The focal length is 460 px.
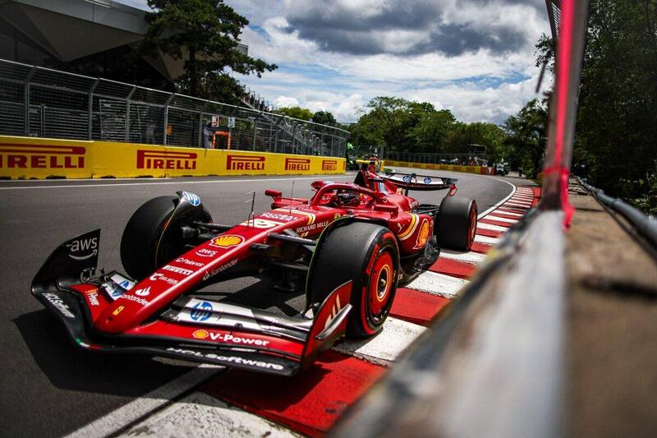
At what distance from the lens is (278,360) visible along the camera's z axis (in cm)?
230

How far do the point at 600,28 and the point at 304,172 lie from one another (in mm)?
14101

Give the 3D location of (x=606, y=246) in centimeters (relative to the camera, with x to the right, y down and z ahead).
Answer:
(50, 5, 83)

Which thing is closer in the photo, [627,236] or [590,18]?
[627,236]

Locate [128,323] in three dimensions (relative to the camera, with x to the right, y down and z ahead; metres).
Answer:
(-1.05, 0.55, 2.43)

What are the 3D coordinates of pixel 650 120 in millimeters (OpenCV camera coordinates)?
(6102, -1866, 8742)

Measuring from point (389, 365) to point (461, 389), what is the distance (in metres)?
2.42

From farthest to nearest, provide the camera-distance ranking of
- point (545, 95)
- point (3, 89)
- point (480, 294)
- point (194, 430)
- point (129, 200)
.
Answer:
point (3, 89)
point (129, 200)
point (545, 95)
point (194, 430)
point (480, 294)

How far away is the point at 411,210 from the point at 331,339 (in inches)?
139

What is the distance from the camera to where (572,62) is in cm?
88

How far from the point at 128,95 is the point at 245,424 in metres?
13.2

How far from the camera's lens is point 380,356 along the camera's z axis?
2.85 meters

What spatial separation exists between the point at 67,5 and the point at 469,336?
3227 cm

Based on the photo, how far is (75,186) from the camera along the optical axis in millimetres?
9609

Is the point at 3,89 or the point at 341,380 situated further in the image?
the point at 3,89

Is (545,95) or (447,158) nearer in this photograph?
(545,95)

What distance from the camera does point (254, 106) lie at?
38062 millimetres

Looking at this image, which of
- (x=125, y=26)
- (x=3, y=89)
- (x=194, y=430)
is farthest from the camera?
(x=125, y=26)

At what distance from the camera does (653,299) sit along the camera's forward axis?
24.1 inches

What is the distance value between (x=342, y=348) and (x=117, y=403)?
1336 millimetres

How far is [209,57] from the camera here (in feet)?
100

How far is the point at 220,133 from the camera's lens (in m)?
16.8

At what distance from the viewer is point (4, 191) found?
827 cm
